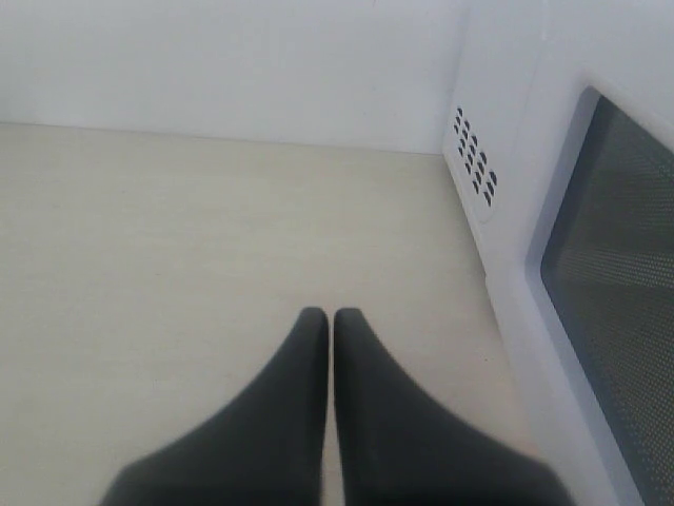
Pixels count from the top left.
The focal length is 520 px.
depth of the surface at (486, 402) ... 349 mm
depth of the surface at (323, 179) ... 607 mm
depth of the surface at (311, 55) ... 613 mm
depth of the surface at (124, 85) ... 646 mm
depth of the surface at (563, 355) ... 287 mm
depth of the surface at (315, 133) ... 670 mm
